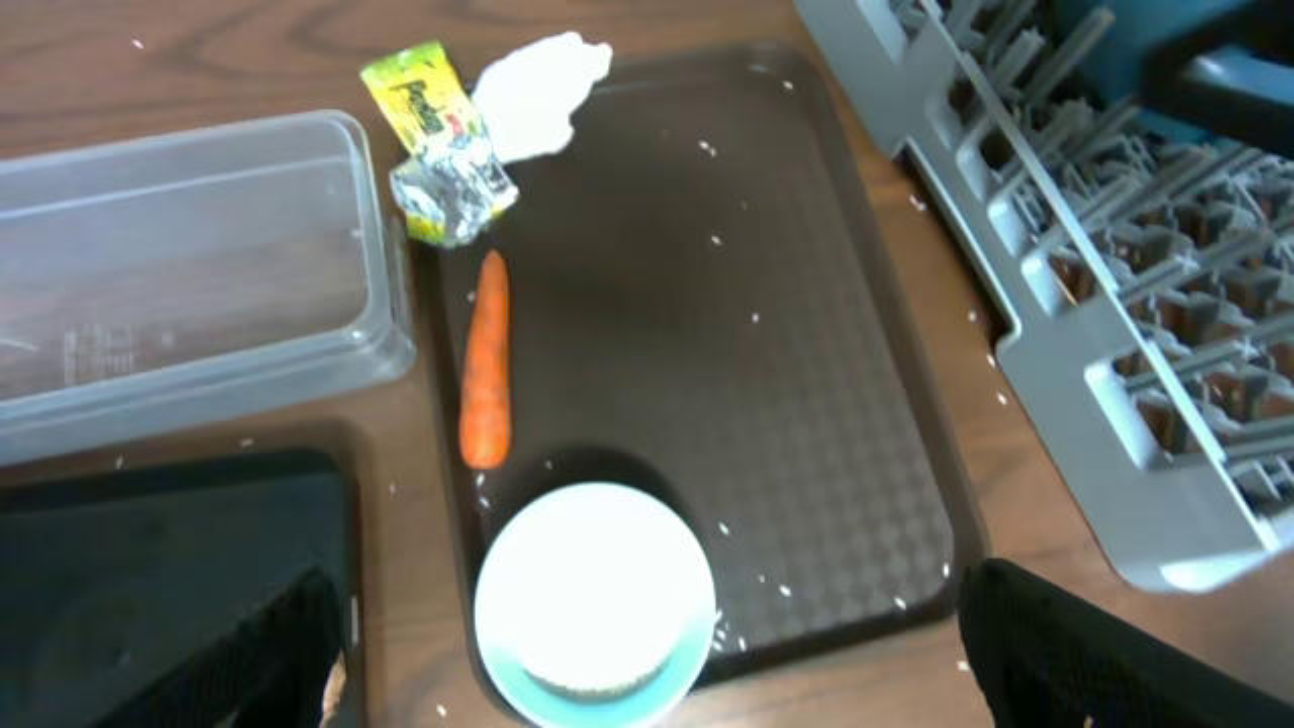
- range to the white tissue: 44.0 cm
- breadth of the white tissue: 9.2 cm
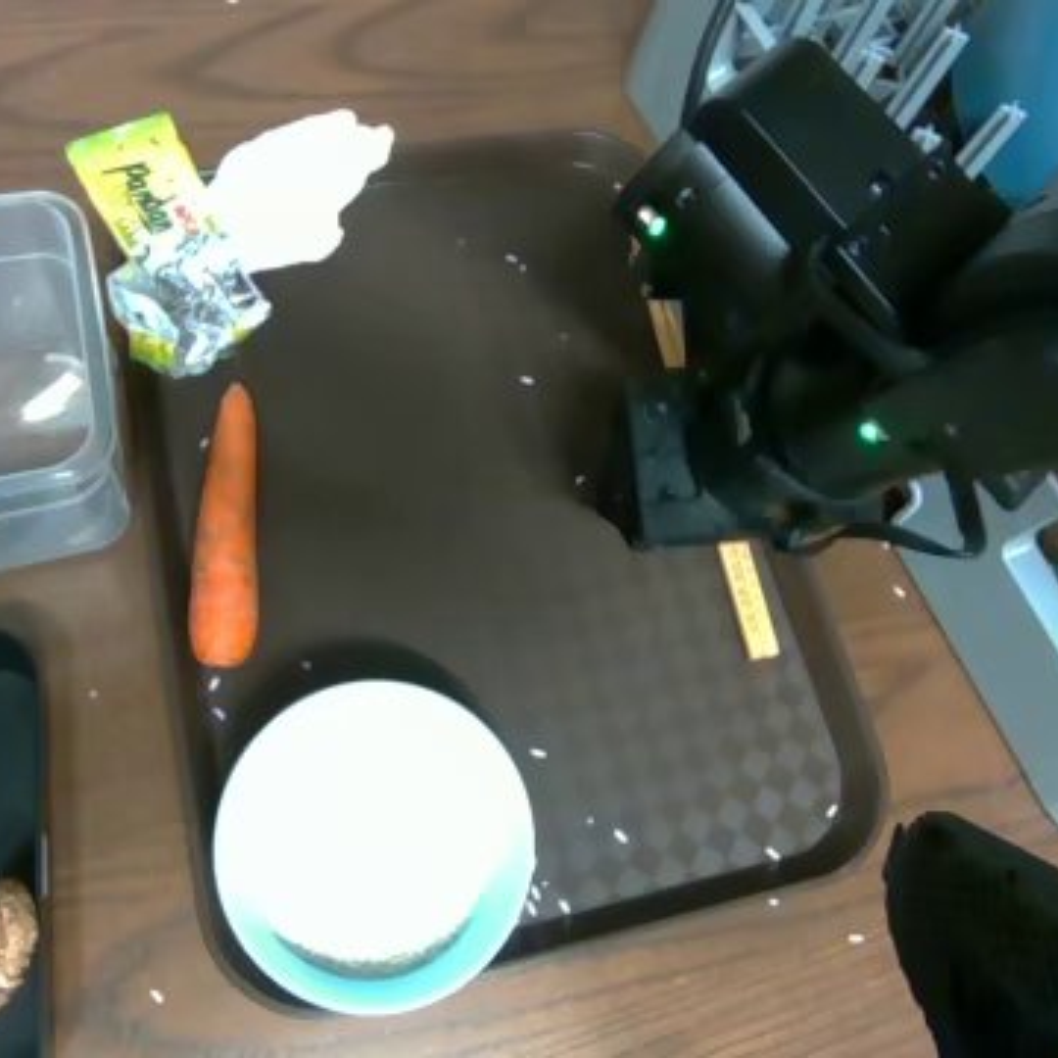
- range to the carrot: 40.5 cm
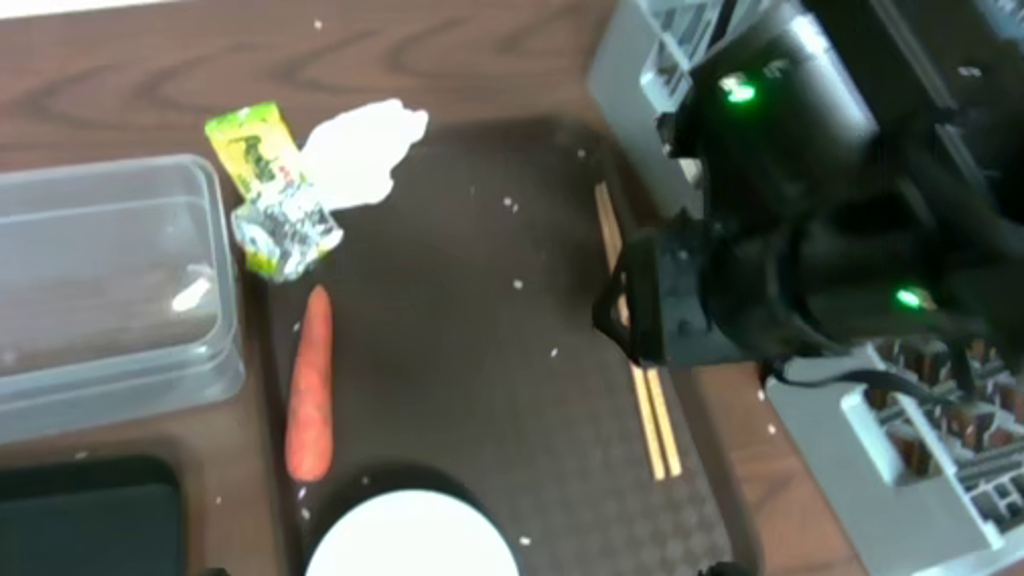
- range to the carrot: 40.5 cm
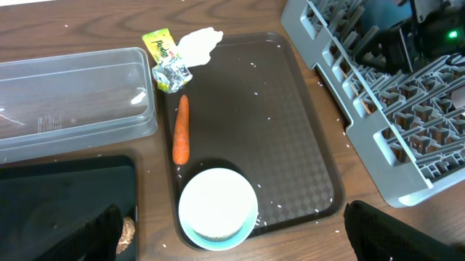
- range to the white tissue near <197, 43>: 49.1 cm
